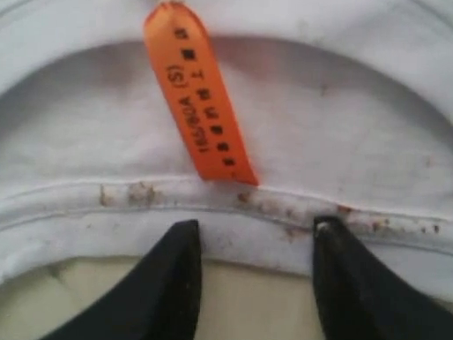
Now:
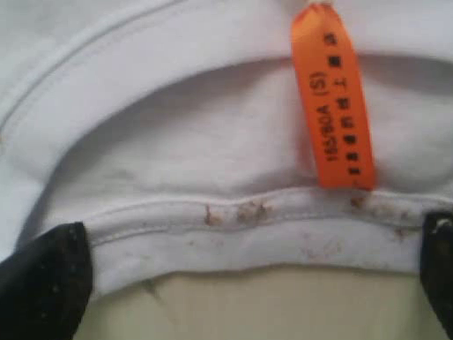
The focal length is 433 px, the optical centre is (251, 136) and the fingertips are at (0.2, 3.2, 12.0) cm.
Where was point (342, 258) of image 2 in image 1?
[235, 253]
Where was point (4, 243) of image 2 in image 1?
out of view
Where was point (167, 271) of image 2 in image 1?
[69, 256]
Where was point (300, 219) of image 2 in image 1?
[191, 208]
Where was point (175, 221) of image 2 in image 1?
[73, 203]
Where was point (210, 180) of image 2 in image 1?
[102, 162]
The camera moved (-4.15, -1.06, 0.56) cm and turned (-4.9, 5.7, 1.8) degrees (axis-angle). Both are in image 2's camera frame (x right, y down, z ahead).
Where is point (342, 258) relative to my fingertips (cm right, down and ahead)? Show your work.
Match in image 1: (235, 253)
Lens distortion: small
Without the rotation = (235, 253) rotated by (4.9, -5.7, -1.8) degrees = (195, 216)
Disparity in x = 195 - 342 = -147 px
Pixels from centre = 195 - 251 = -56 px
Depth = (focal length * move right - pixels from centre * move ahead) / disparity = (433 * (-4.15) - (-56) * 0.56) / (-147) = (-1796.95 - (-31.36)) / (-147) = -1765.59 / (-147) = 12.0 cm
Right of the camera = (x - centre x) * depth / focal length = (342 - 251) * 12.0 / 433 = 2.5 cm
Down from the camera = (y - centre y) * depth / focal length = (258 - 136) * 12.0 / 433 = 3.4 cm
From the fingertips = (right, down, depth) - fingertips = (2.5, 3.4, 12.0) - (0.2, 3.2, 12.0) = (2.3, 0.2, 0.0) cm
Between the fingers? maybe
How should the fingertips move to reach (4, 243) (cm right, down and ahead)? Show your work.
Match in image 1: out of view, so can't triangulate
Depth by eye: about 10.6 cm
Right of the camera = (x - centre x) * depth / focal length = (4 - 251) * 10.6 / 433 = -6.0 cm
Down from the camera = (y - centre y) * depth / focal length = (243 - 136) * 10.6 / 433 = 2.6 cm
From the fingertips = (right, down, depth) - fingertips = (-6.0, 2.6, 10.6) - (0.2, 3.2, 12.0) = (-6.2, -0.6, -1.4) cm
Between the fingers? no
